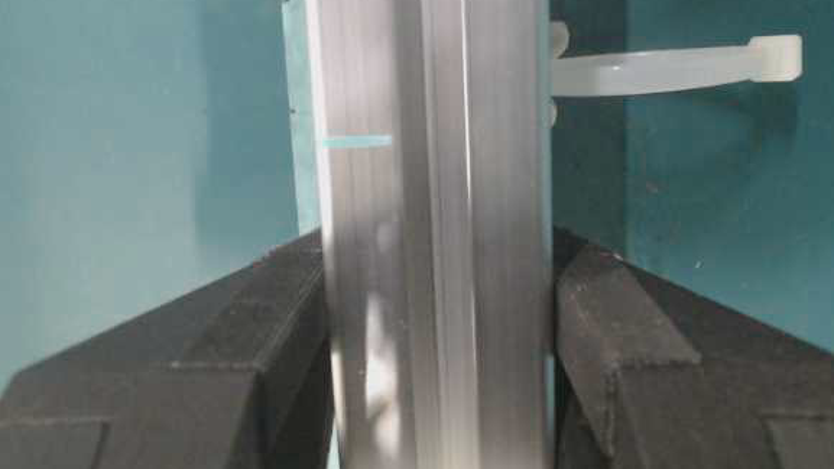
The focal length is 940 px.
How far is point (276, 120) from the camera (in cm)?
17.0
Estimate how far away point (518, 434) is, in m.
0.120
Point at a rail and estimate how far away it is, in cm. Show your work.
Location: (422, 26)
Endpoints: (319, 193), (547, 183)
Size in the image = √((547 - 319)² + (193 - 183)²) = 228 px
Actual size ≈ 2.8 cm
Depth = focal length × actual size / size in the image = 940 × 2.8 / 228 = 11.5 cm
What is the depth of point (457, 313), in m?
0.118
